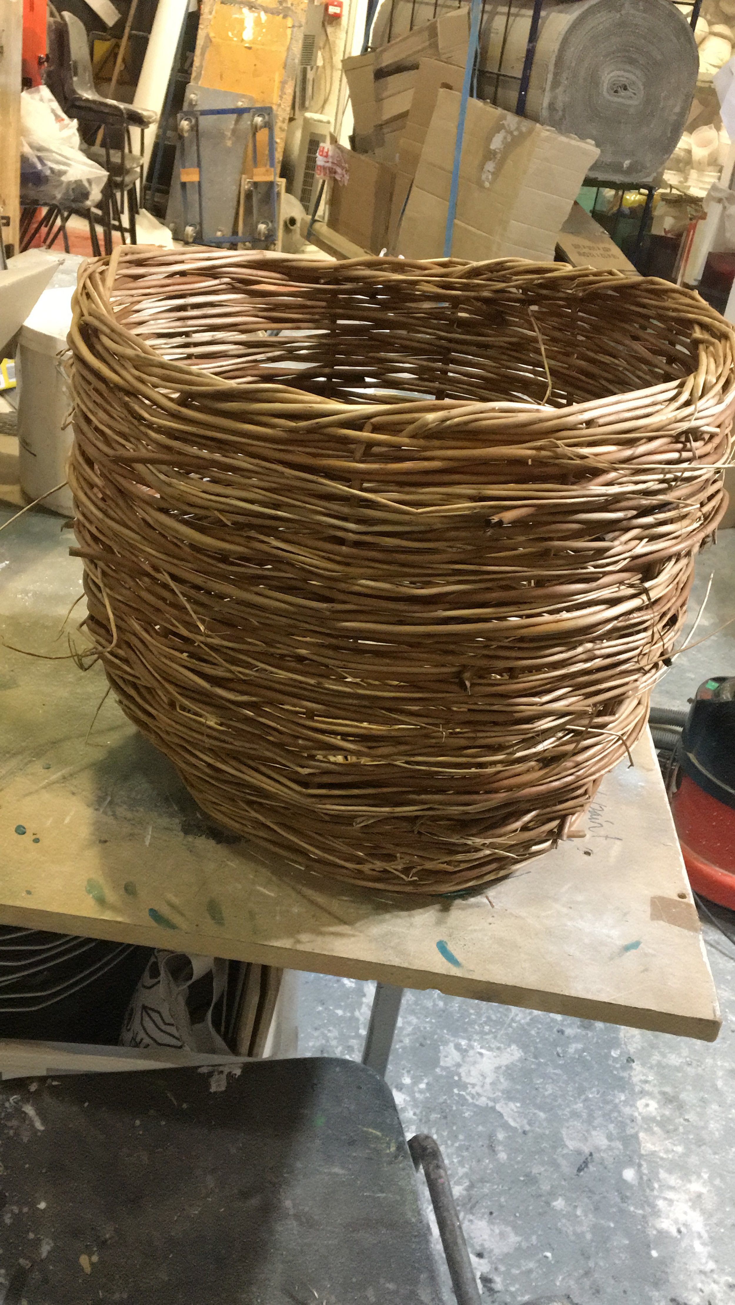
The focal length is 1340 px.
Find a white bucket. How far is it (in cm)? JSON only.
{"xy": [45, 401], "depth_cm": 138.8}
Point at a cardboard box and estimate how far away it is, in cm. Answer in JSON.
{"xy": [494, 185], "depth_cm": 277.7}
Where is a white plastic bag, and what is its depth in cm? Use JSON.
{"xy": [55, 155], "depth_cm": 325.2}
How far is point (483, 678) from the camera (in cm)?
100.0
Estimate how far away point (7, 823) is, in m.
1.137
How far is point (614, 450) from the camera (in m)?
0.969
